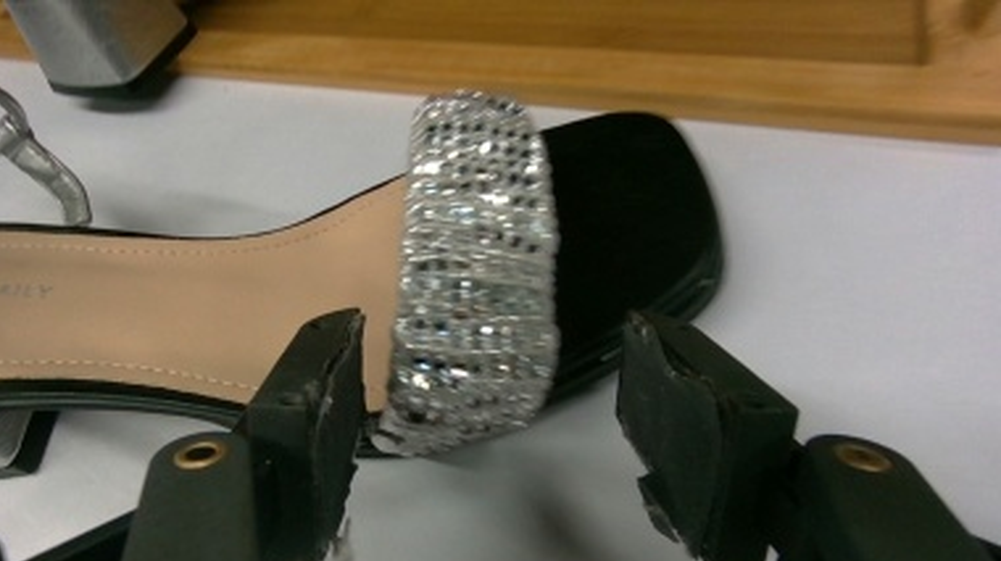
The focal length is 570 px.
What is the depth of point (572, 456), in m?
0.132
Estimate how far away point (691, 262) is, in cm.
13.2
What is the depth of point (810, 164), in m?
0.164
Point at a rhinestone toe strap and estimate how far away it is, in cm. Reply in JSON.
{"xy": [478, 277], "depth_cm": 10.8}
